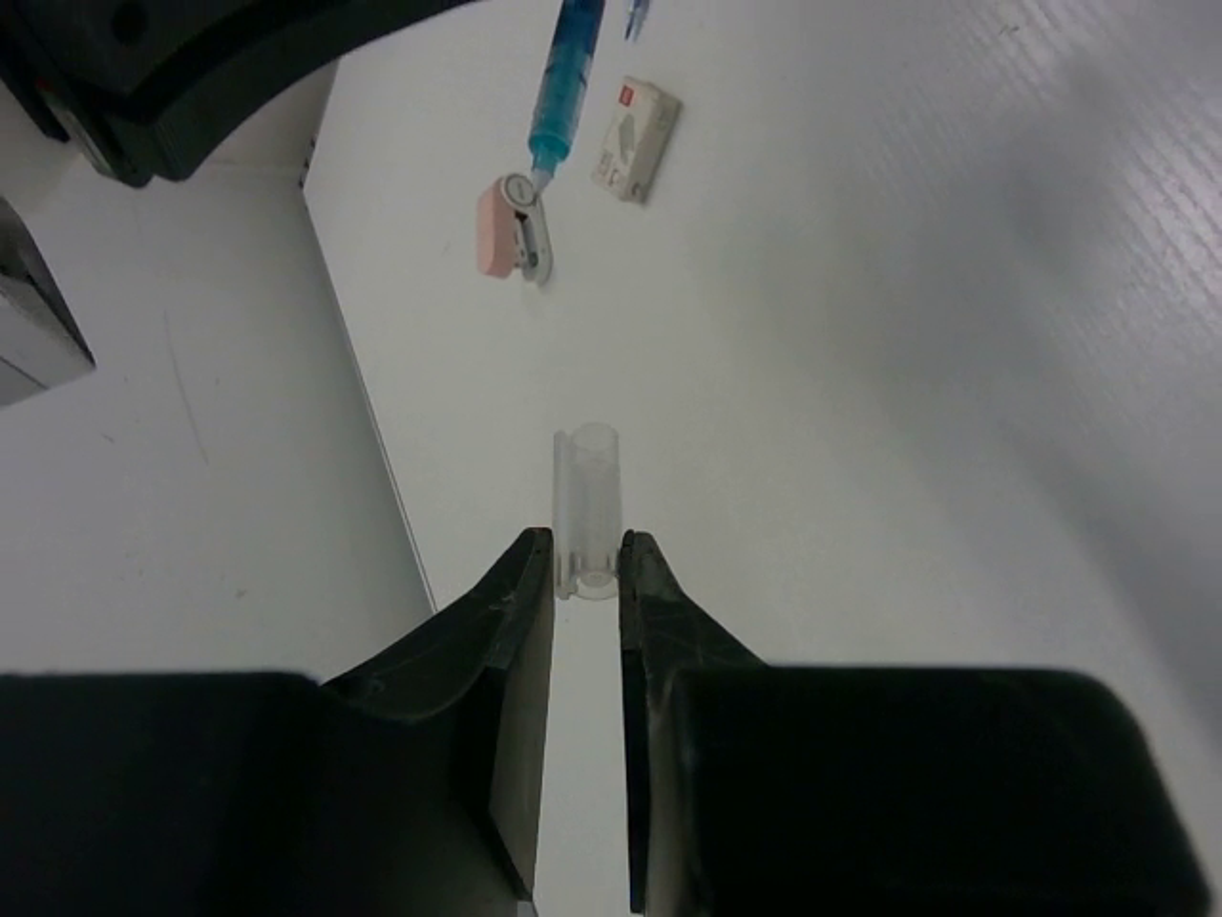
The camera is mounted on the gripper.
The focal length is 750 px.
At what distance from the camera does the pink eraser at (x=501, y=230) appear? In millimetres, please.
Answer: Around 449 millimetres
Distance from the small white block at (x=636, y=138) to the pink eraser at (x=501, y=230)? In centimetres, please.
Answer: Around 11.2 centimetres
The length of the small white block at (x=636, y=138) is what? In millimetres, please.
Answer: Around 55 millimetres
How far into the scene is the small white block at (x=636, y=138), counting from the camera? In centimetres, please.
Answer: Around 37.2 centimetres
